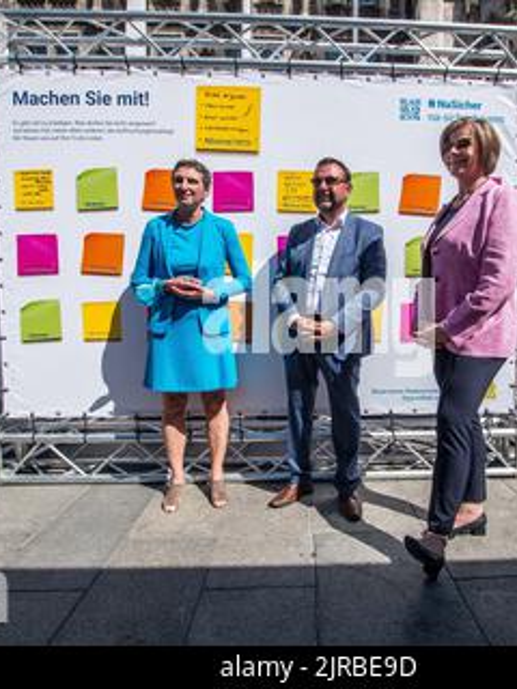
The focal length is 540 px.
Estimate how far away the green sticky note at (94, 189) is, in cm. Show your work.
Edge pixels: (97, 167), (97, 211)
Actual span ≈ 32.3 cm
Apparent span = 211 − 167 = 44 px
Depth = focal length × actual span / apparent span = 540 × 32.3 / 44 = 396.4 cm
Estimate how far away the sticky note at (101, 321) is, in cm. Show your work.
Edge pixels: (101, 301), (101, 342)
Actual span ≈ 30.4 cm
Apparent span = 342 − 301 = 41 px
Depth = focal length × actual span / apparent span = 540 × 30.4 / 41 = 400.4 cm
